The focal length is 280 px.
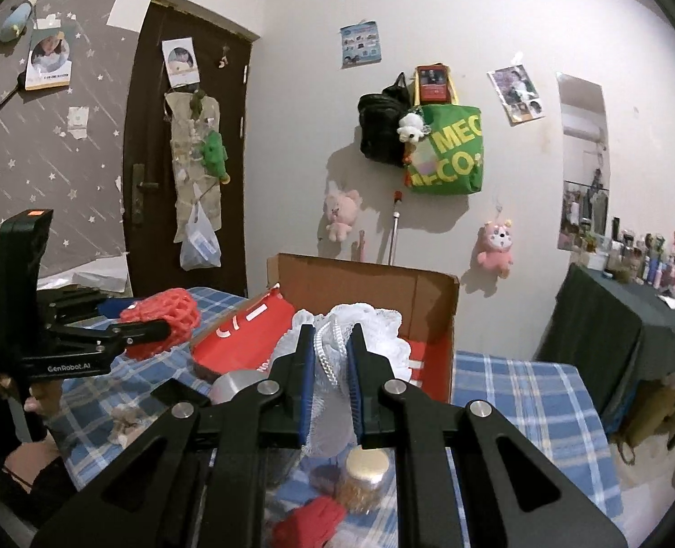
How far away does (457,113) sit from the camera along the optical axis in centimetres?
90.0

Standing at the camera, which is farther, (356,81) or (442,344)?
(356,81)

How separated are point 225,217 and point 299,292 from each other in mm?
1161

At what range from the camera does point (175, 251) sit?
121.8cm

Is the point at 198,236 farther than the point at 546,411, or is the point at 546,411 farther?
the point at 198,236

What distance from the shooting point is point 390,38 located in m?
1.026

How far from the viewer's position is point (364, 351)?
0.340 feet

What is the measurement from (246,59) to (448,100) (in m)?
1.288

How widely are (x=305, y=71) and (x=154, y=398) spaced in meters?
1.627

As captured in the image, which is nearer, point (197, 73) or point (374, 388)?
point (374, 388)

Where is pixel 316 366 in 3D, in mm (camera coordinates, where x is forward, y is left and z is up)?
(112, 8, -39)

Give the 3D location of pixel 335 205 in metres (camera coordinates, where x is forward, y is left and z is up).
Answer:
(1.333, 0.008, 0.334)

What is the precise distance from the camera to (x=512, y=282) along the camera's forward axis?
3.802 feet

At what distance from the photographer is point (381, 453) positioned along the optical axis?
197 millimetres

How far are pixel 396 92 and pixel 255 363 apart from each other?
1226mm

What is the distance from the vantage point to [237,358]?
1.394 feet

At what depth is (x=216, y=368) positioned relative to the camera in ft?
1.275

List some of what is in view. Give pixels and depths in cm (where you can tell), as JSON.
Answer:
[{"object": "white foam net sleeve", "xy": [380, 340]}, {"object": "gold-lidded jar", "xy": [367, 470], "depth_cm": 18.1}, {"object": "pink netting", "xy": [164, 316], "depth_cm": 19.0}]
